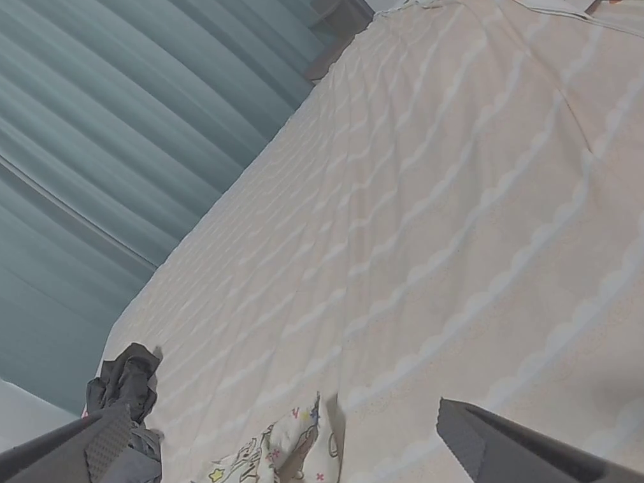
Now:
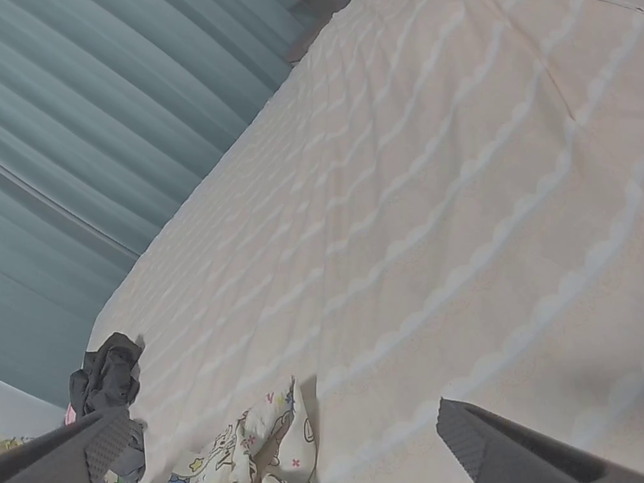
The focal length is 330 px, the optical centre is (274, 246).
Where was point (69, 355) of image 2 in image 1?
[85, 363]
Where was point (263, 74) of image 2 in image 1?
[284, 92]
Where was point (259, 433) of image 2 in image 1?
[284, 447]
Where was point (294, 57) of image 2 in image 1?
[315, 74]
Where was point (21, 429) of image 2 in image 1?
[32, 433]
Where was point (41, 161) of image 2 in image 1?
[64, 171]
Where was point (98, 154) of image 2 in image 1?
[120, 166]
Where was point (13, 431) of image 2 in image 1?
[23, 435]
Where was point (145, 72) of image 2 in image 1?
[168, 87]
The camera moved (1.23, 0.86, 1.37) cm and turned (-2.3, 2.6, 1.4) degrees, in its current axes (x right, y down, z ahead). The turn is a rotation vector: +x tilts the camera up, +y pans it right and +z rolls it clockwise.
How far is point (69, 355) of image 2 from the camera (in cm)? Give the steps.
Match in image 1: (85, 363)
Lens distortion: too large to triangulate
Depth by eye ≈ 202.8 cm
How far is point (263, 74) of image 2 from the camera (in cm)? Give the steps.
Match in image 1: (284, 92)
Lens distortion: too large to triangulate
Depth by eye ≈ 154.7 cm
